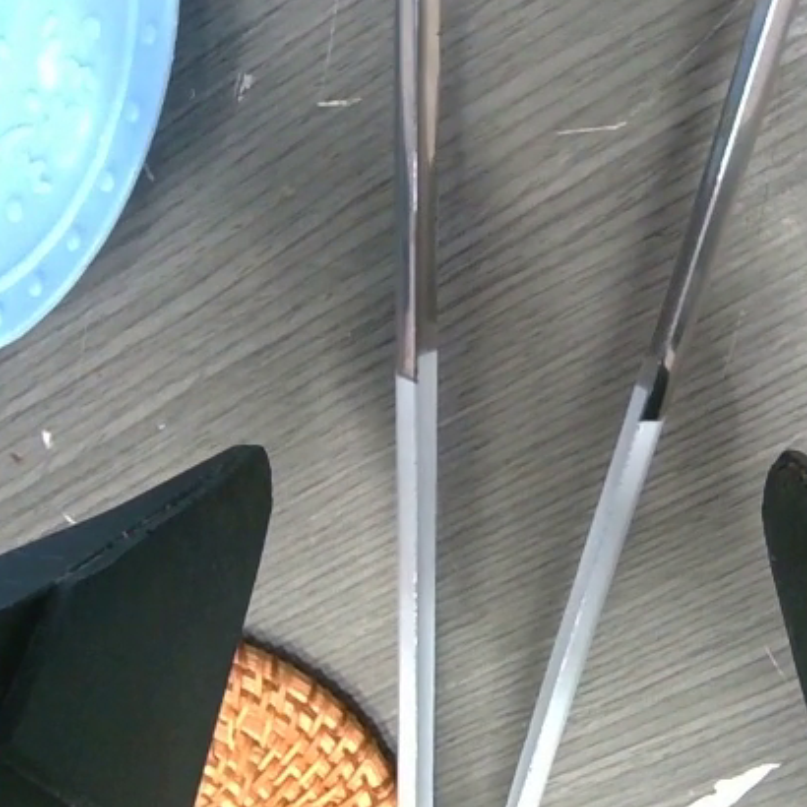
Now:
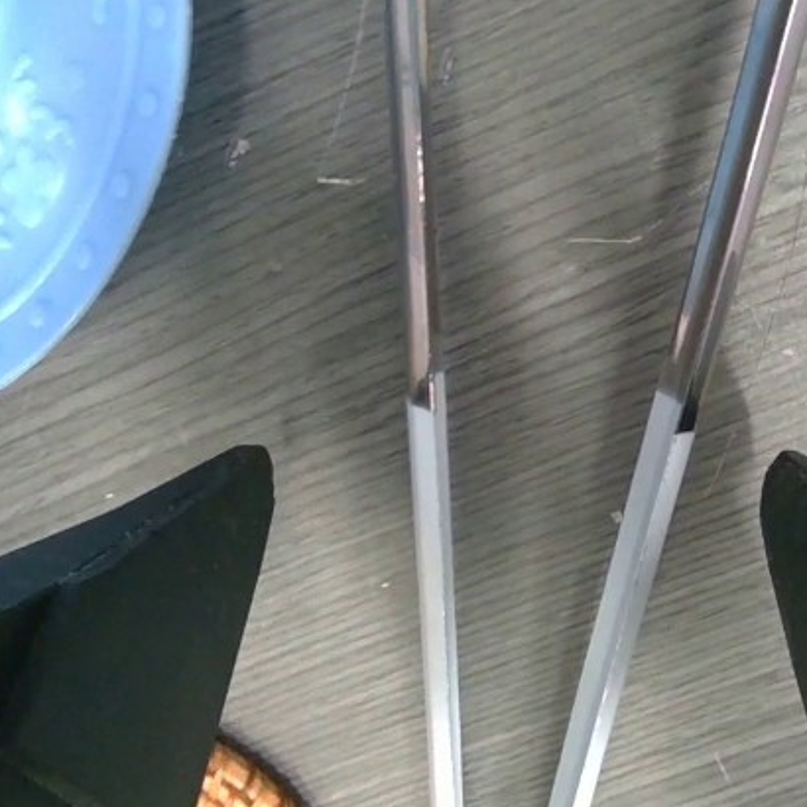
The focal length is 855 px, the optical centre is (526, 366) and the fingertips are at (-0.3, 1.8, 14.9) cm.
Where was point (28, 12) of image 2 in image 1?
out of view
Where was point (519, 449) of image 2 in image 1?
[532, 346]
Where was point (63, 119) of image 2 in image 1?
[85, 66]
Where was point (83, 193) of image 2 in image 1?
[105, 126]
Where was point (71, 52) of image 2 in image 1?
[87, 5]
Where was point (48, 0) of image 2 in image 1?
out of view
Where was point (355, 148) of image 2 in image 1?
[349, 69]
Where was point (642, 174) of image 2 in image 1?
[620, 59]
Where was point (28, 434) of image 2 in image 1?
[87, 373]
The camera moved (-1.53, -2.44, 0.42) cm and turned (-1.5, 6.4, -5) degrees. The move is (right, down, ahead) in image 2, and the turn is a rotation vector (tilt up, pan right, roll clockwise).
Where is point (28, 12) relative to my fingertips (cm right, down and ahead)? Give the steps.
Same point in image 1: out of view, so can't triangulate
Estimated depth ≈ 13.4 cm
Right of the camera = (x - centre x) * depth / focal length = (28 - 526) * 13.4 / 855 = -7.8 cm
Down from the camera = (y - centre y) * depth / focal length = (12 - 366) * 13.4 / 855 = -5.5 cm
From the fingertips = (right, down, depth) - fingertips = (-7.8, -5.5, 13.4) - (-0.3, 1.8, 14.9) = (-7.5, -7.3, -1.5) cm
Is that point where the fingertips would close? no
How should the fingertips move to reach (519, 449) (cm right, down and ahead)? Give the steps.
Same point in image 1: (532, 346)
Lens distortion: small
Corrected for the turn = (532, 346) rotated by (1.5, -6.4, 5) degrees = (439, 320)
Disparity in y = 320 - 449 = -129 px
Pixels from centre = 320 - 366 = -46 px
Depth = (focal length * move down - pixels from centre * move ahead) / disparity = (855 * (-2.44) - (-46) * 0.42) / (-129) = (-2086.2 - (-19.32)) / (-129) = -2066.88 / (-129) = 16.0 cm
Right of the camera = (x - centre x) * depth / focal length = (519 - 526) * 16.0 / 855 = -0.1 cm
Down from the camera = (y - centre y) * depth / focal length = (449 - 366) * 16.0 / 855 = 1.6 cm
From the fingertips = (right, down, depth) - fingertips = (-0.1, 1.6, 16.0) - (-0.3, 1.8, 14.9) = (0.2, -0.2, 1.1) cm
Is that point where the fingertips would close? maybe
